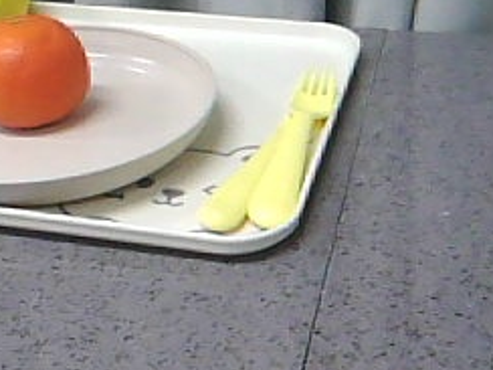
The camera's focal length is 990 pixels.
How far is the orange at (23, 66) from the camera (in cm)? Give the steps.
Actual span ≈ 6.1 cm
Edge pixels: (15, 16), (33, 126)
Span in pixels = sqrt((33 - 15)^2 + (126 - 16)^2) = 111 px
Distance = focal length * actual span / span in pixels = 990 * 6.1 / 111 = 54.4 cm
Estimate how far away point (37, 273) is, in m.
0.459
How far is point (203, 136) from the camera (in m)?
0.560
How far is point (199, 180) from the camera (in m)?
0.518
